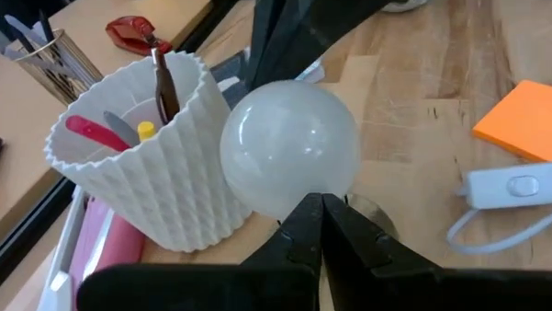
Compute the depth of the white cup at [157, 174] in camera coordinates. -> Estimated at 0.178 m.
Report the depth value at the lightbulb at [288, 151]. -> Roughly 0.108 m.
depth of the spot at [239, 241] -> 0.246 m or so.
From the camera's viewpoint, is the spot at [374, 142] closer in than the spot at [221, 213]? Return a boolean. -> False
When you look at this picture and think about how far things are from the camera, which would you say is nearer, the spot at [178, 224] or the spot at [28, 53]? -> Pretty sure it's the spot at [178, 224].
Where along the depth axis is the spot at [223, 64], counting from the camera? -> Depth: 0.437 m.
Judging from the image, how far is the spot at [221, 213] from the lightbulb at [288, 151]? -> About 0.135 m, straight-line.
